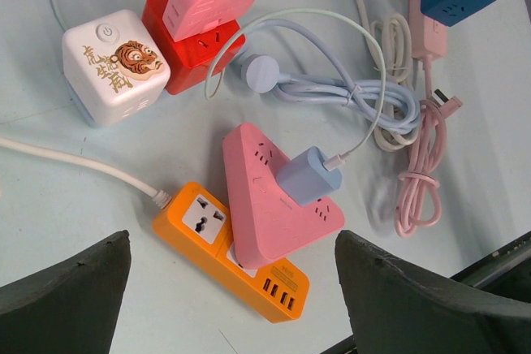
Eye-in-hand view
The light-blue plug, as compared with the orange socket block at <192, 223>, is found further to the right in the image.
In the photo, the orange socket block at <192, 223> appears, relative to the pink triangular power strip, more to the left.
